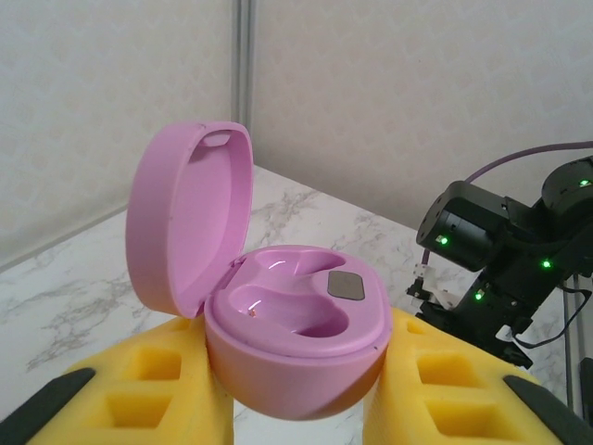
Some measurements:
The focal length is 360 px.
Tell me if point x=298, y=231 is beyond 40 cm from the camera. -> yes
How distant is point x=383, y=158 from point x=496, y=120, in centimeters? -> 21.2 cm
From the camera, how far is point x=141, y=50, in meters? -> 0.577 m
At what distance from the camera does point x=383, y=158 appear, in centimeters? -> 73.5 cm
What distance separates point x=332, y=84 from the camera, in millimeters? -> 719 mm
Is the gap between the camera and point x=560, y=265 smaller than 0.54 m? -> yes
